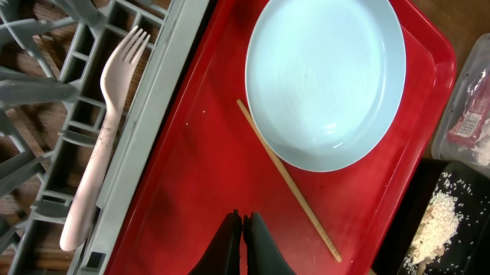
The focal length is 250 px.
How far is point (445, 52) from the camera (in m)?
0.296
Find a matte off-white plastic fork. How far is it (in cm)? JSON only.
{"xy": [103, 145], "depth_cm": 16.3}
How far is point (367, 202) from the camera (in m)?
0.311
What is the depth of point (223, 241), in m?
0.069
